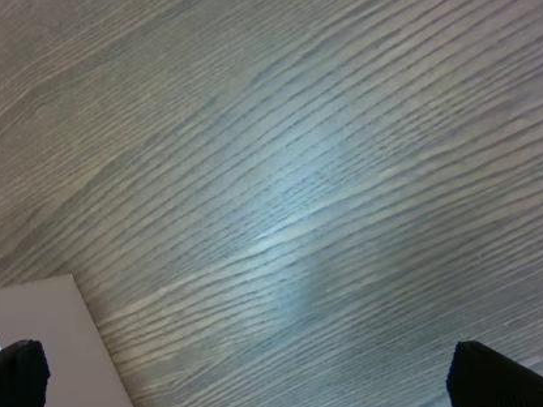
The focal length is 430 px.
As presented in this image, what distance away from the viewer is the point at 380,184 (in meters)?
0.326

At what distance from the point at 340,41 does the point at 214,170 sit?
0.141 m

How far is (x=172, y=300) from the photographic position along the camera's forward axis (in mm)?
350

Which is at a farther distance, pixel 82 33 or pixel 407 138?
pixel 82 33

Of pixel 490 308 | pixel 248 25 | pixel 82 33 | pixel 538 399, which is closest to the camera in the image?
pixel 538 399

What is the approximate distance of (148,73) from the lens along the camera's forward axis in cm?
36.1

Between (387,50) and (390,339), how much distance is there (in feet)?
0.716

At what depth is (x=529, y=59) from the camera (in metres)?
0.312

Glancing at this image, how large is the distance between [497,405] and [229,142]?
292mm

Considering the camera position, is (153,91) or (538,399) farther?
(153,91)

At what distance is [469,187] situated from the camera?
0.316m

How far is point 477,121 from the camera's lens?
12.45 inches

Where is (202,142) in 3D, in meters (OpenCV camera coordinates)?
(-0.058, -0.050, 0.351)

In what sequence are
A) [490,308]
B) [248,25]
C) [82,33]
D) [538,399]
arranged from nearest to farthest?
[538,399], [490,308], [248,25], [82,33]

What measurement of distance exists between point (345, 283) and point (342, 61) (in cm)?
17.1

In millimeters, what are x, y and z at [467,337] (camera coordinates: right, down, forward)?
(141, 96, 312)

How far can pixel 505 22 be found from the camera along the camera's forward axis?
31.6 cm

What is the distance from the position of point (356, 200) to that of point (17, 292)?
26.3 centimetres

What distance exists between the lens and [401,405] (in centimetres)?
31.7

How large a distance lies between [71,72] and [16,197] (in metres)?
0.128

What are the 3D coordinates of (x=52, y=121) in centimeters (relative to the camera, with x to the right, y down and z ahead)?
(-20.1, -7.5, 37.6)

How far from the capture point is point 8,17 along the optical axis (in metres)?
0.388

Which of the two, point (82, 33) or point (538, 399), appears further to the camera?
point (82, 33)
